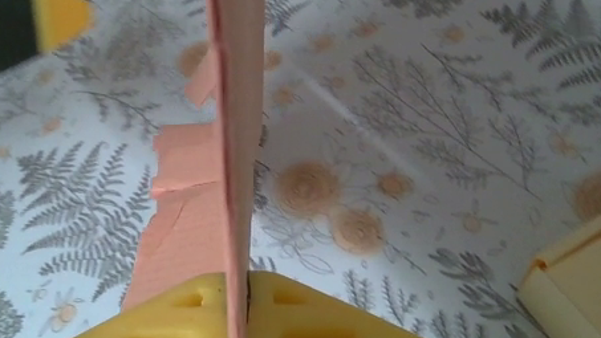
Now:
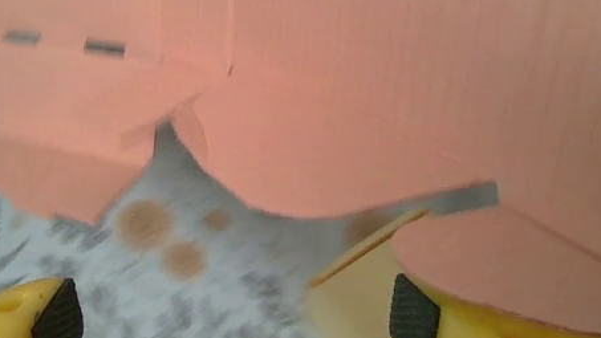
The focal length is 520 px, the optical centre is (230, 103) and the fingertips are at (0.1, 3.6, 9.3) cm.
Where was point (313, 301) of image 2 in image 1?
[531, 290]
